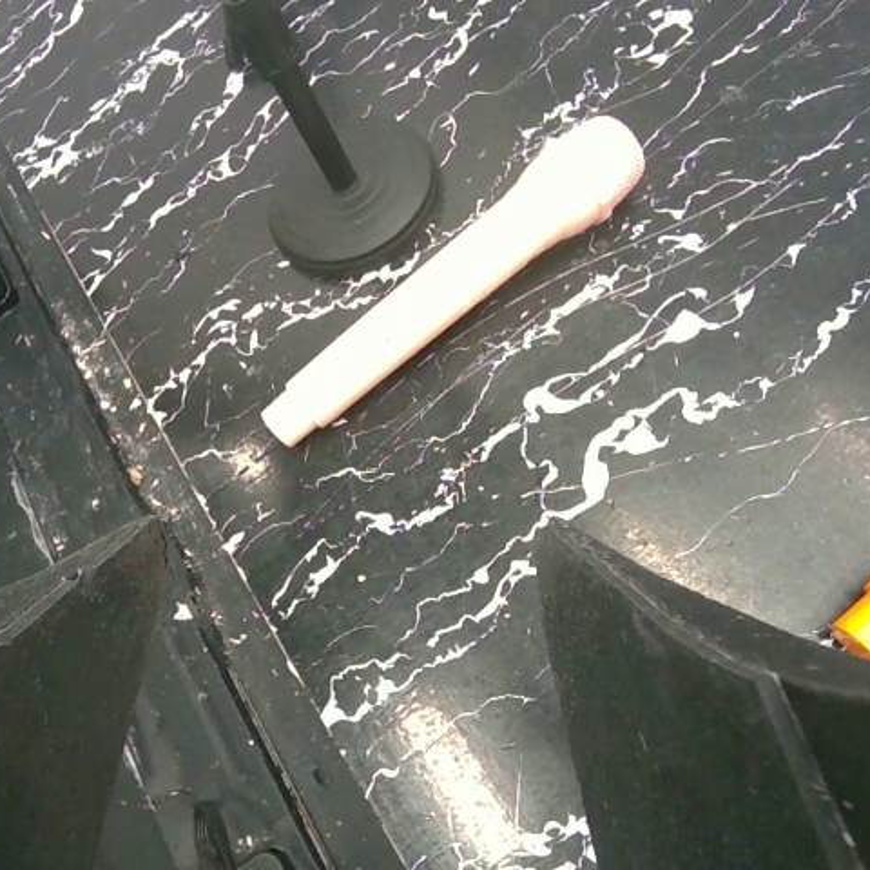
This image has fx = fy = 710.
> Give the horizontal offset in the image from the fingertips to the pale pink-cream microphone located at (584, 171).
Right: 11.3 centimeters
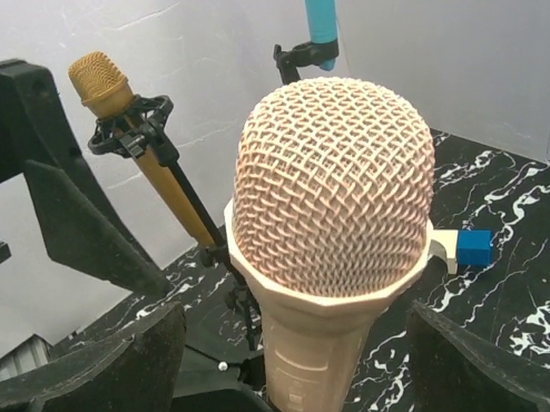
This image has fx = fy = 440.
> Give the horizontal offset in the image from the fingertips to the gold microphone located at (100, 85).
Left: 18.0 centimeters
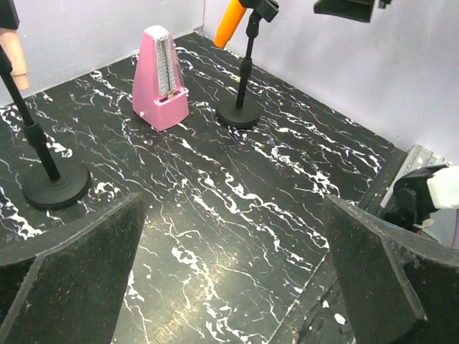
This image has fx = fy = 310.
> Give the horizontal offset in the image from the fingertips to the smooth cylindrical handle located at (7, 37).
Left: 27.9 centimeters
